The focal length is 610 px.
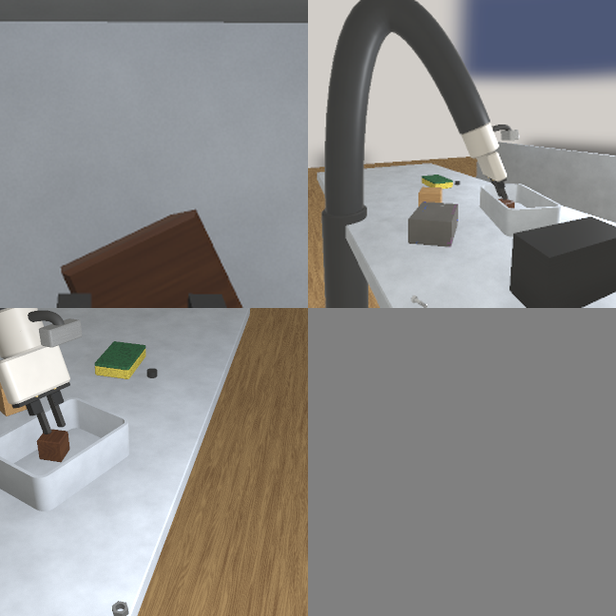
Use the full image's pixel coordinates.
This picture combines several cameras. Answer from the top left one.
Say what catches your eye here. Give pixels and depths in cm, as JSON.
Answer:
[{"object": "block", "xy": [152, 304], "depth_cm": 13.8}, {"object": "bin", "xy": [143, 98], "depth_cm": 18.1}]

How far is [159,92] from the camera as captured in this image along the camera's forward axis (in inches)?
7.15

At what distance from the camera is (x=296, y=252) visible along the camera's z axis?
0.181m

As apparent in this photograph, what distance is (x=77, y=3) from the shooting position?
0.167 m

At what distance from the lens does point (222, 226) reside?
0.587 ft

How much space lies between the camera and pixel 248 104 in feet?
0.608

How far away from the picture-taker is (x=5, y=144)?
172mm
